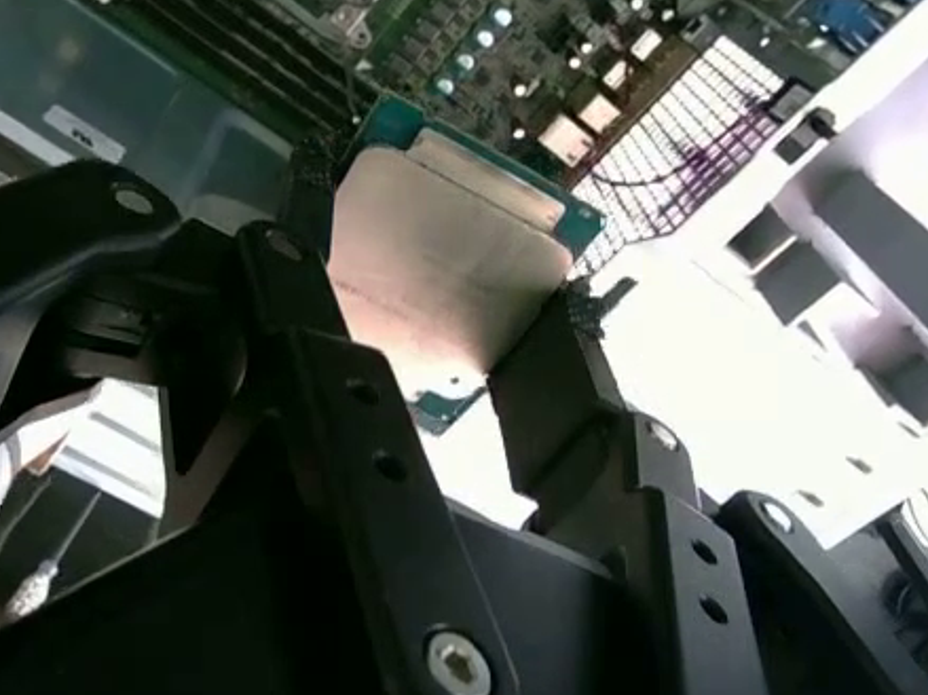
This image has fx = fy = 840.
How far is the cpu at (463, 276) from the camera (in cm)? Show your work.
True size ≈ 4.1 cm
Edge pixels: (334, 203), (534, 317)
Size in pixels = √((534 − 334)² + (317 − 203)²) = 230 px
Depth = focal length × true size ÷ size in pixels = 840 × 4.1 ÷ 230 = 15.0 cm
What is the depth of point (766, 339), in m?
0.51
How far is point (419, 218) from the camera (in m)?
0.14
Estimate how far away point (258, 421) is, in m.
0.09
